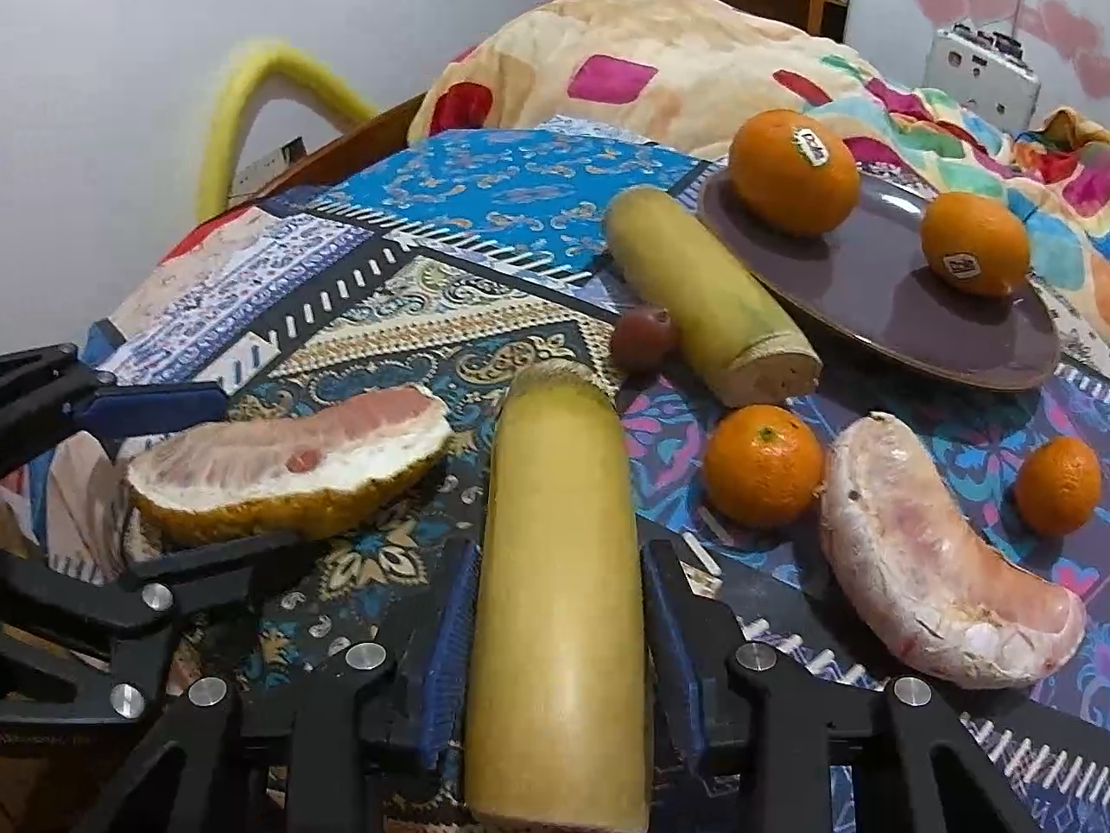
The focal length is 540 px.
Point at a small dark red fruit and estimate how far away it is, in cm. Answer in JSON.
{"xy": [641, 339], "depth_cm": 16.7}
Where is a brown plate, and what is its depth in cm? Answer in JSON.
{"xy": [878, 287], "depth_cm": 20.7}
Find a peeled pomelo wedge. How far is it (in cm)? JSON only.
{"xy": [930, 572], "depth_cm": 10.3}
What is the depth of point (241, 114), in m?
0.883
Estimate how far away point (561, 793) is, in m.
0.073
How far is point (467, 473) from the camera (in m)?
0.155
